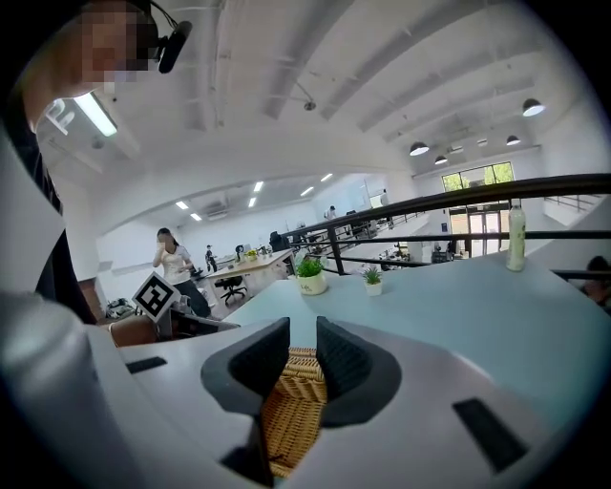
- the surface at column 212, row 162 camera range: 205.3 centimetres.
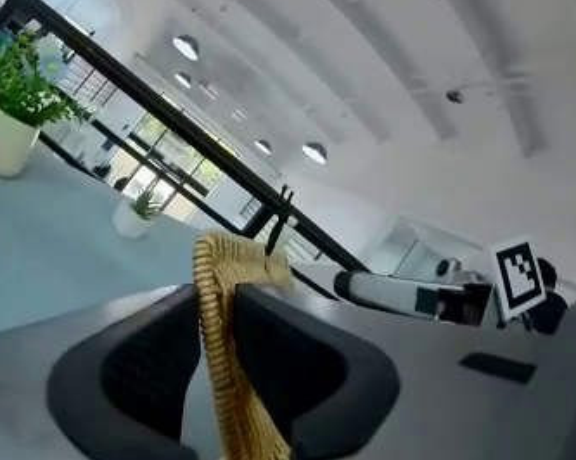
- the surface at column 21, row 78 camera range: 15.3 centimetres.
